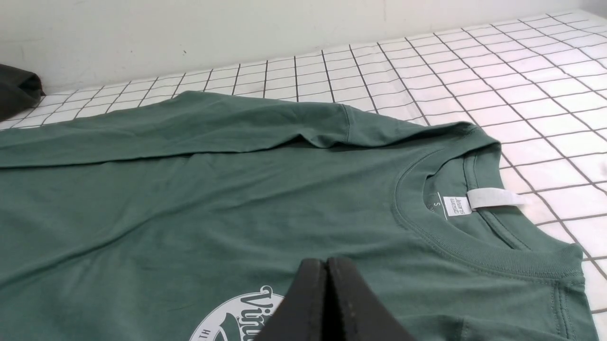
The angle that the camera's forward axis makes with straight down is 58 degrees.
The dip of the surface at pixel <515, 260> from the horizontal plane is 7 degrees.
